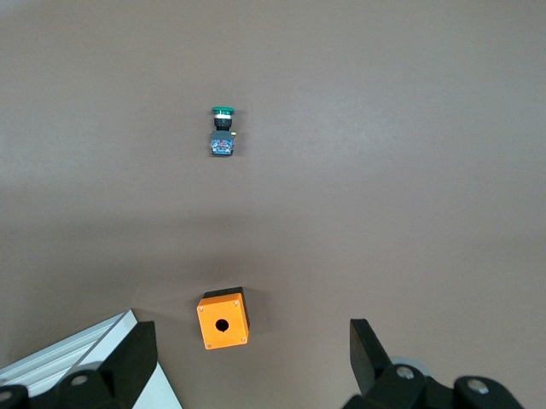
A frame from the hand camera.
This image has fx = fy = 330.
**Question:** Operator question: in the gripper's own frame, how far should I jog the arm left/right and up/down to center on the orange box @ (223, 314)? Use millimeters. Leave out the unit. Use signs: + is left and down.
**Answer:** 72, 165

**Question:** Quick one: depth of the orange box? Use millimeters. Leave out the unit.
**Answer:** 548

